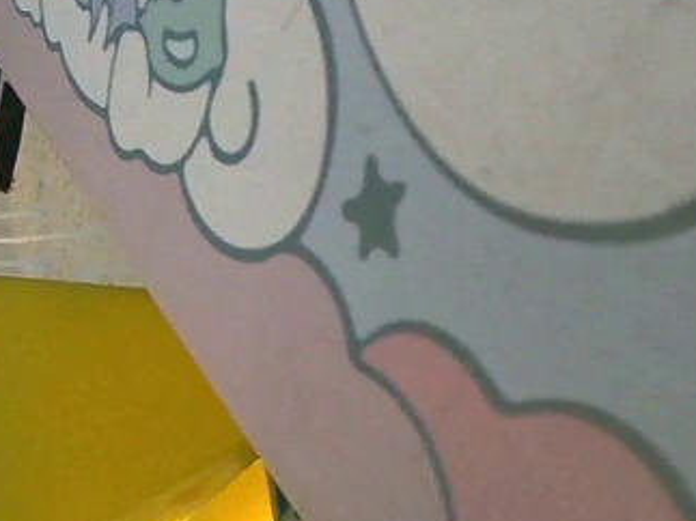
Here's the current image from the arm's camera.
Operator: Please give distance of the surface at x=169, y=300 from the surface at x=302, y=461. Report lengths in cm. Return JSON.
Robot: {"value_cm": 2.3}
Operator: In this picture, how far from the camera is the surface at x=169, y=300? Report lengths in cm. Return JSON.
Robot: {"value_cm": 8.2}
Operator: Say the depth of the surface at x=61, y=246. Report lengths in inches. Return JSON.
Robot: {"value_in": 14.1}
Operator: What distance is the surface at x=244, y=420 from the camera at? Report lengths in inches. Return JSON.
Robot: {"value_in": 2.9}
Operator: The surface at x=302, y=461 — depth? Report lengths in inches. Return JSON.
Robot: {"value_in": 2.7}
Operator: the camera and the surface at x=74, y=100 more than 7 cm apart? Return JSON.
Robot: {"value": true}
